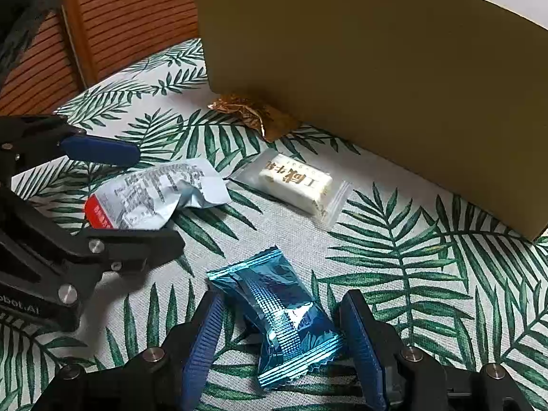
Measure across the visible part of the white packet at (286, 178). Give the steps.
Actual size ≈ 6.2 cm
Edge pixels: (253, 160), (341, 208)
Size in the image = √((341 − 253)² + (208 − 160)²) = 100 px
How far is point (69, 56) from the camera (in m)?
0.520
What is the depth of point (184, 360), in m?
0.077
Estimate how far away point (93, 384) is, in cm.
6.4
